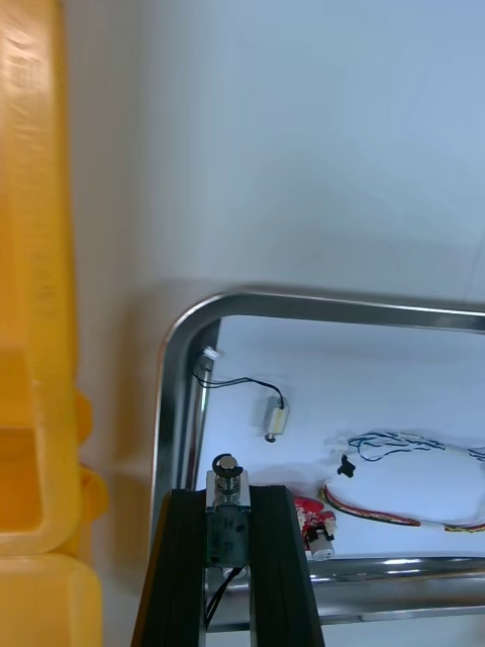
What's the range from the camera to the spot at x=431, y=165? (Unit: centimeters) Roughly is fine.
About 20 cm.
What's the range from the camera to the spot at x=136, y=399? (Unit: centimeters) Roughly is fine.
About 23 cm.
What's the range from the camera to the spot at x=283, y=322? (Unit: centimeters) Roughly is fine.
About 22 cm.
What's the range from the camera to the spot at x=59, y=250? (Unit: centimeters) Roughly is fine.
About 13 cm.
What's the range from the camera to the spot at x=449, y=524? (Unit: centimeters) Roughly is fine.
About 32 cm.
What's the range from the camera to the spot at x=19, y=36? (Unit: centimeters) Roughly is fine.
About 11 cm.
